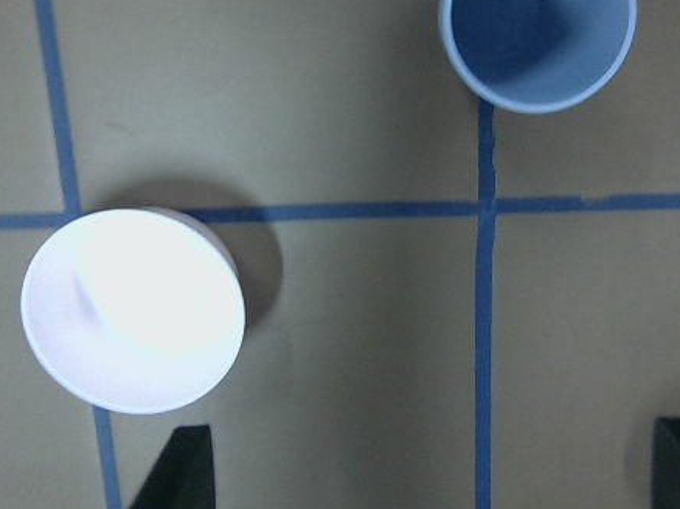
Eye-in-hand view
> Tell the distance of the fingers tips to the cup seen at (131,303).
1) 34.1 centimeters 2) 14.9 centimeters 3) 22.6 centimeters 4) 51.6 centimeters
1)
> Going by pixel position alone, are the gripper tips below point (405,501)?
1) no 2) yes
1)
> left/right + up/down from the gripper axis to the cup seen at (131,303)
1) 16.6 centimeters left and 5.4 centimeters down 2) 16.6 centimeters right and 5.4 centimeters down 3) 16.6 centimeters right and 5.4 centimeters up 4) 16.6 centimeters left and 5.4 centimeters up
1)
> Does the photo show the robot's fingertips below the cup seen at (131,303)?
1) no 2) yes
2)
